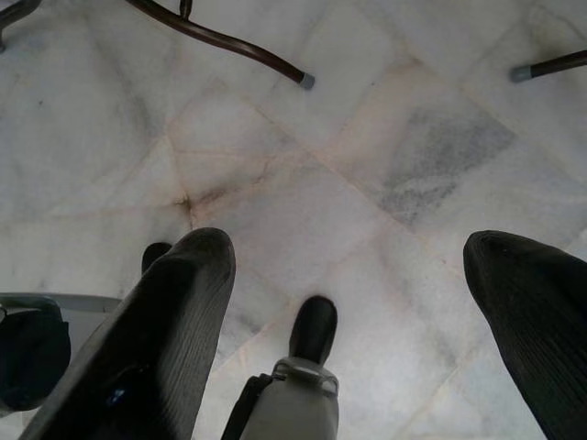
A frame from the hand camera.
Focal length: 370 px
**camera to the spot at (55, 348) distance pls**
It's roughly 32.9cm from the lens.

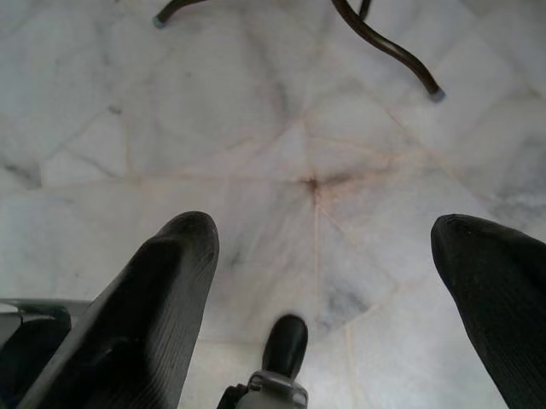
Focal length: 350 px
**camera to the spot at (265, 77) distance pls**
It's roughly 77.4cm from the lens.

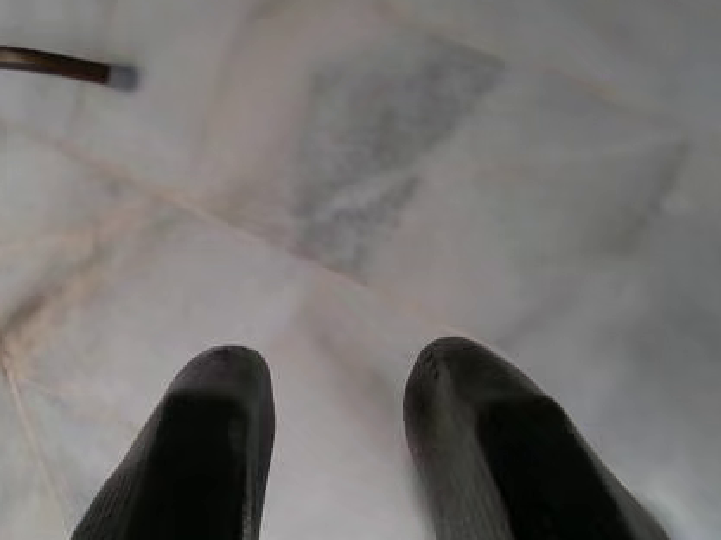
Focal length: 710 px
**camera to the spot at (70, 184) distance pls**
It's roughly 75.5cm from the lens.

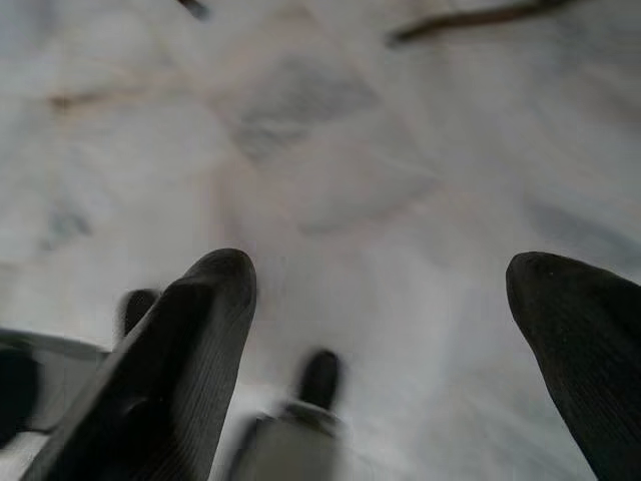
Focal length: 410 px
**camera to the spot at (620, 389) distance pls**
It's roughly 6.2cm from the lens.

